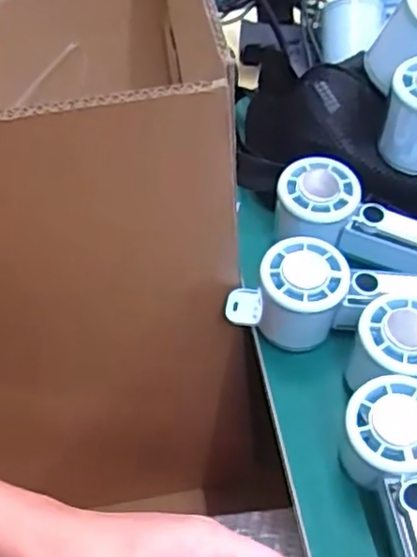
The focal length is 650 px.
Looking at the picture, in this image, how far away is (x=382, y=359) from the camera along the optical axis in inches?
14.78

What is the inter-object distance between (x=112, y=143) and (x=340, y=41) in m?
0.336

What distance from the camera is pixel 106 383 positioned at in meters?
0.529

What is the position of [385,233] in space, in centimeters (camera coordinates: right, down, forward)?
(12.5, -3.1, 45.9)

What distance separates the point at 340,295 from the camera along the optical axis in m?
0.412

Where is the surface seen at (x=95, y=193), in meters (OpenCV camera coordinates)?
(-0.063, -0.046, 0.378)

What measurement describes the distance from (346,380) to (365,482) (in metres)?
0.074

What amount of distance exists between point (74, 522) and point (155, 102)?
8.38 inches

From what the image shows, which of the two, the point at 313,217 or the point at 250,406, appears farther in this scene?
the point at 250,406

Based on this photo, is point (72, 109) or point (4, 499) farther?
point (72, 109)

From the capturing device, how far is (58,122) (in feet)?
1.151

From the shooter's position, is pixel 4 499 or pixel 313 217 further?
pixel 313 217

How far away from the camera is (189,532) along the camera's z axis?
0.993 ft

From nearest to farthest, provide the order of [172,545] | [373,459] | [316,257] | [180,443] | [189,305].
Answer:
[172,545]
[373,459]
[316,257]
[189,305]
[180,443]

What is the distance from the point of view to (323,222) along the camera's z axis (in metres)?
0.457

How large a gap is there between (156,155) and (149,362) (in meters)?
0.206

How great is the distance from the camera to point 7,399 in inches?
21.06

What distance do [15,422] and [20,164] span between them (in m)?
0.269

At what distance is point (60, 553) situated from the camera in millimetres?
294

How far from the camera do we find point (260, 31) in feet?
2.024

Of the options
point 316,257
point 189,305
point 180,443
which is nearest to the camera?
point 316,257

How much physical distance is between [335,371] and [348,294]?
0.057 metres

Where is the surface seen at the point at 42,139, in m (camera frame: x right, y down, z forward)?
(-0.085, -0.070, 0.355)
